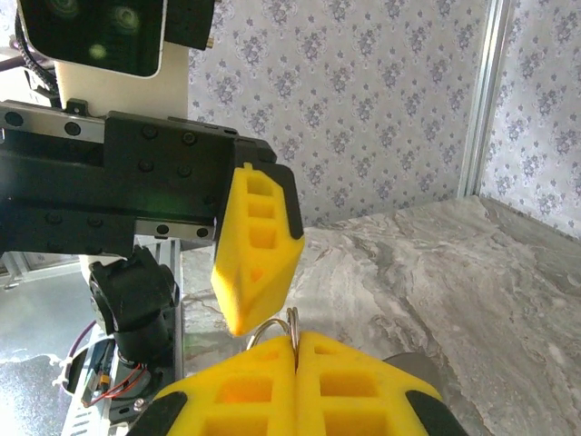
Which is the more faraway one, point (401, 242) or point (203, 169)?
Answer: Point (401, 242), it's more distant.
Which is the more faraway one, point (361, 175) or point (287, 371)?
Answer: Point (361, 175), it's more distant.
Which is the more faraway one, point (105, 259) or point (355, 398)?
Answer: Point (105, 259), it's more distant.
